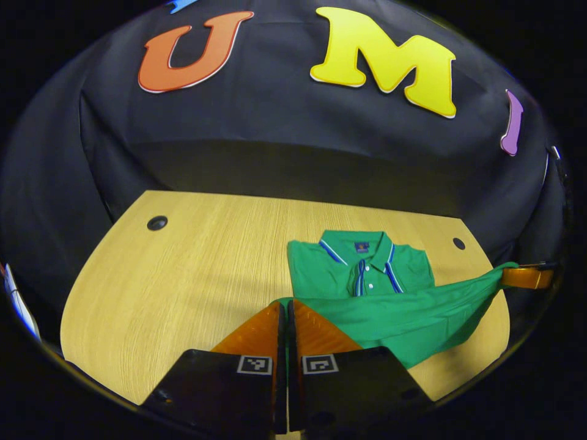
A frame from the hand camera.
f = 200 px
Q: i need the depth for the spot at (353, 102)
A: 0.303 m
Q: Report the depth value at the spot at (450, 279).
A: 0.335 m
Q: Estimate how far the spot at (372, 181) lies from the spot at (181, 250) in the physical scene.
A: 0.454 m
Q: camera to the spot at (236, 162) distance pls
A: 0.394 m
Q: What's the distance between the spot at (236, 162) and the spot at (450, 279)?
A: 0.589 m
Q: Please tell me the depth of the spot at (372, 181) as seen from the camera.
A: 0.426 m
Q: From the camera, how far is the spot at (154, 299)?
A: 0.255 m
